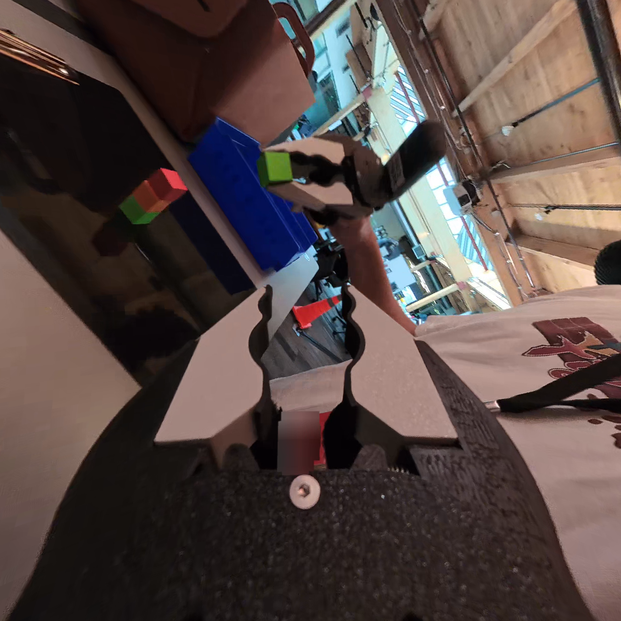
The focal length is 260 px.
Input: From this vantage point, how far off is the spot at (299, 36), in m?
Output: 0.700
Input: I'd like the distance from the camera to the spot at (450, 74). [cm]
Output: 427.2
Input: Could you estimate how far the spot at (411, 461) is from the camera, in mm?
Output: 61
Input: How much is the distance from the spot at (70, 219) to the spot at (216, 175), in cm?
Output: 31.0
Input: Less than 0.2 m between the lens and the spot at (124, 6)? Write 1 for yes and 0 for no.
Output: 0
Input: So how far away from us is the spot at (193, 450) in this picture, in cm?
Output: 6.0
